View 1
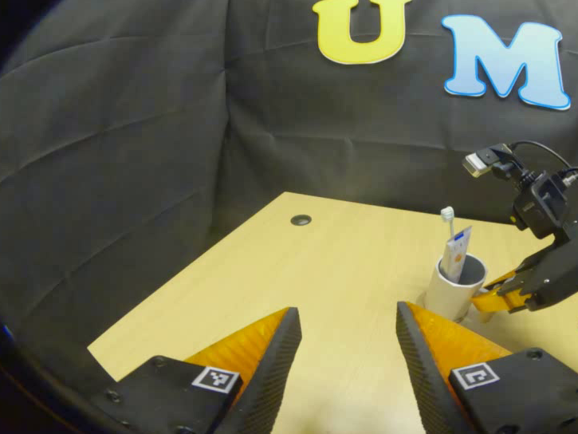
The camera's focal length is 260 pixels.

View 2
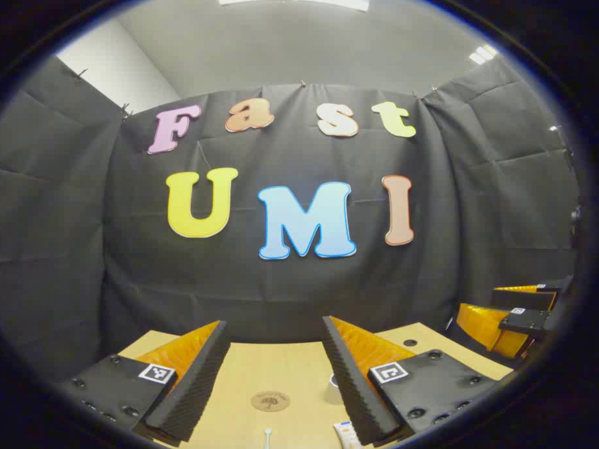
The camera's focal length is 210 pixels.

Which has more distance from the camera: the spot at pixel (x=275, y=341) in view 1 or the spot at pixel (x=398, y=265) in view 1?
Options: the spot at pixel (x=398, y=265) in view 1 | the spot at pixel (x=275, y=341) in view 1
the spot at pixel (x=398, y=265) in view 1
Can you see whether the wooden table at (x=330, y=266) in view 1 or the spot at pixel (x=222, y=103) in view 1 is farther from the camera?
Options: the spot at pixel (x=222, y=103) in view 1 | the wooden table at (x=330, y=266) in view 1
the spot at pixel (x=222, y=103) in view 1
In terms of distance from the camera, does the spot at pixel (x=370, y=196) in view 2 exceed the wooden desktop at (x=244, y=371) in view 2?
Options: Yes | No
Yes
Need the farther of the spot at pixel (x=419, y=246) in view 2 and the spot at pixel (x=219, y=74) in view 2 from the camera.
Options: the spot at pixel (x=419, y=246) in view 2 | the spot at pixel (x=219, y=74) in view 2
the spot at pixel (x=219, y=74) in view 2
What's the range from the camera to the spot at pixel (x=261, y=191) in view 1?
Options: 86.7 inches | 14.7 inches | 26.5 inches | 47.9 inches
47.9 inches
